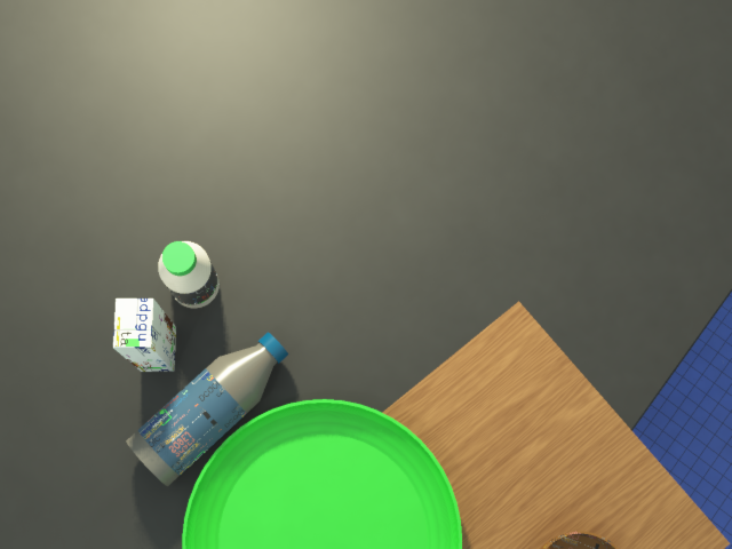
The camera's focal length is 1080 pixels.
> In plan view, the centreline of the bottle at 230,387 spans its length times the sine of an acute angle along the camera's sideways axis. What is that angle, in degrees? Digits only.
46
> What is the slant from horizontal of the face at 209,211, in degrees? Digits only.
0
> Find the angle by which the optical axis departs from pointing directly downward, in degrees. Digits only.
15
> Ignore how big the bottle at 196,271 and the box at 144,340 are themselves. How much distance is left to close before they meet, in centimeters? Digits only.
2.3
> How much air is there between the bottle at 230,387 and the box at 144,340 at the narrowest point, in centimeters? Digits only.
2.7
